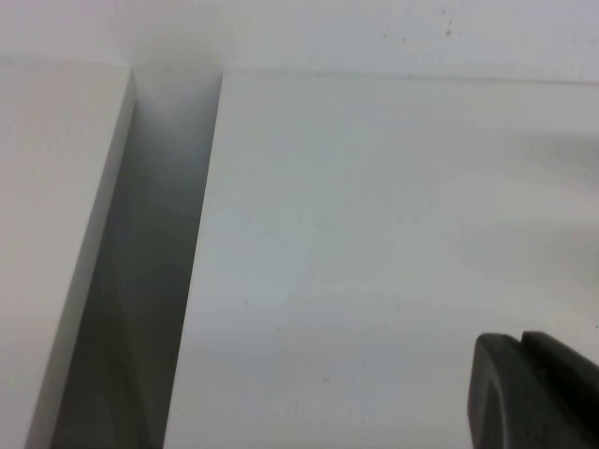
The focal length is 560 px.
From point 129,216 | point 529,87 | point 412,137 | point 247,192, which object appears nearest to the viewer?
point 247,192

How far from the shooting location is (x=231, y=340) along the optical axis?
308 millimetres

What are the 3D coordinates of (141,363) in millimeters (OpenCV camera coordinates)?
(-232, 199, 857)

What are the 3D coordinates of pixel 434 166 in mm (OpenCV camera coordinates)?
(110, -53, 451)

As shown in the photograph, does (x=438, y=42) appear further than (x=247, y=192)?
Yes

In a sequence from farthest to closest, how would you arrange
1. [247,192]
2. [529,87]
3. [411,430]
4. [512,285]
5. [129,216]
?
1. [129,216]
2. [529,87]
3. [247,192]
4. [512,285]
5. [411,430]

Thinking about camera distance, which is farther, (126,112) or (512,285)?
(126,112)

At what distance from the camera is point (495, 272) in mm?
361

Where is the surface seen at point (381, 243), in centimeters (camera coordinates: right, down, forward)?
(5.7, 0.8, 37.6)

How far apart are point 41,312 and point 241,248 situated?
0.121 m

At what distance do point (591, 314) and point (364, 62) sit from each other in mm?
331

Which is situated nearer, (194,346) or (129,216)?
(194,346)

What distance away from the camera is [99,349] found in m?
0.776

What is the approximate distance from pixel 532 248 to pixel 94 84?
1.301 ft

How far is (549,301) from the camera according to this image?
34.3cm

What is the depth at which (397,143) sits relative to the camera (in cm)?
47.3

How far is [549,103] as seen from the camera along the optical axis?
0.547m

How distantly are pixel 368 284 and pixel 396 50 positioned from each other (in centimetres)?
30.3

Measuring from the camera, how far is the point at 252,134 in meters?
0.470

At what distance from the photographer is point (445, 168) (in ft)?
1.470

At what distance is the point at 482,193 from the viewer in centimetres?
42.7

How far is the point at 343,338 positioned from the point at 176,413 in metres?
0.097

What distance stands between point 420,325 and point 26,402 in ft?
0.683
